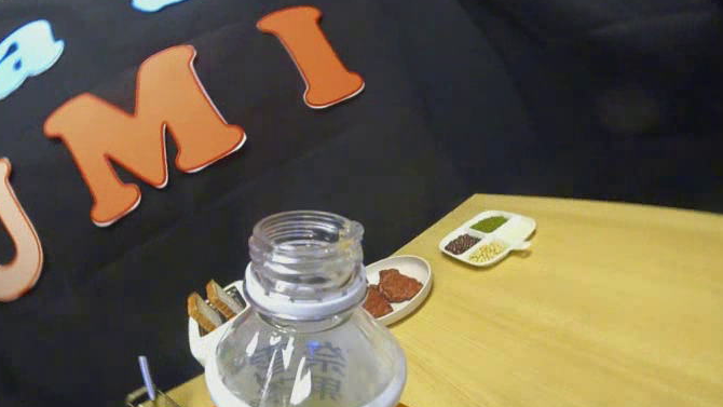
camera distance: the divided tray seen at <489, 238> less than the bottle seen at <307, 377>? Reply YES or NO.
NO

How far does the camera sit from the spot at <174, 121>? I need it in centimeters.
The camera is 60.3 centimeters from the spot at <174, 121>.

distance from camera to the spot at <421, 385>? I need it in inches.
Depth: 13.3 inches.

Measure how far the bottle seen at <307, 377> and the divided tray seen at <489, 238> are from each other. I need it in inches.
Just about 22.1 inches.

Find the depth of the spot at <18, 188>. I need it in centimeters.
Approximately 45.7 centimeters.

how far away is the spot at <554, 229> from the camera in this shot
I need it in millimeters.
Around 560 millimeters.

